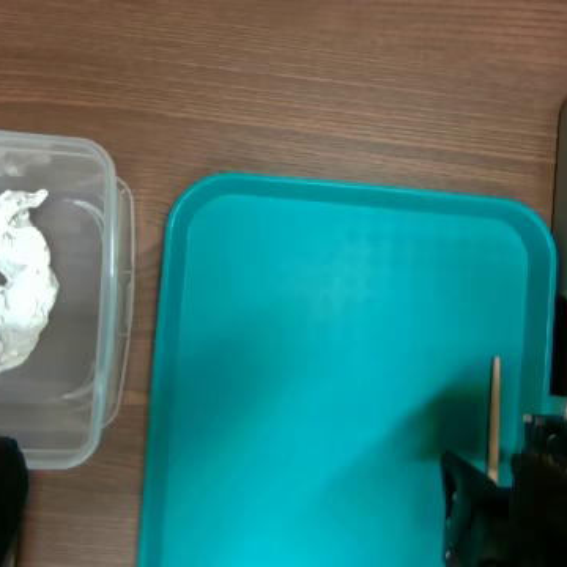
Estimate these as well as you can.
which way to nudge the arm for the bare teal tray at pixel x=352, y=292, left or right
Right.
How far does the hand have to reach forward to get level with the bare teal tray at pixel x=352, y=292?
287 mm.
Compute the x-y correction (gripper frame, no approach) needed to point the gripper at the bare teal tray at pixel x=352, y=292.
63 mm to the right / 109 mm down.
